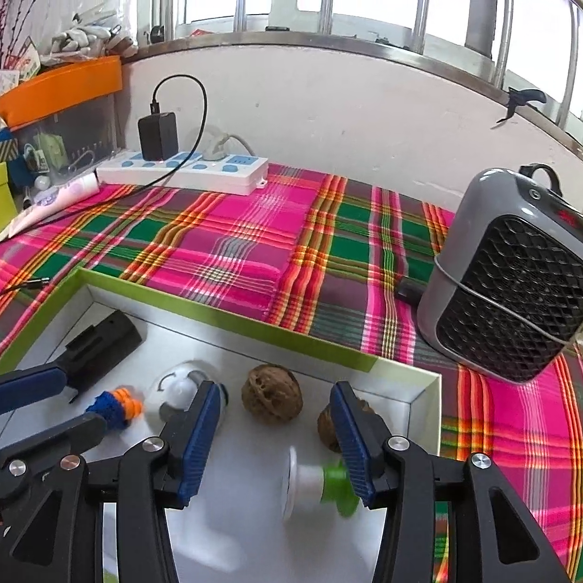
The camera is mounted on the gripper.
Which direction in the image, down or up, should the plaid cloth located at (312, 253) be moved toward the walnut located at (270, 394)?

down

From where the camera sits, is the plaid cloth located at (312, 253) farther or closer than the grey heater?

farther

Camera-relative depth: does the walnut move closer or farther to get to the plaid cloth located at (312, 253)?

farther

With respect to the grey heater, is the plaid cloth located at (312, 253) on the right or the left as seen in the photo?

left

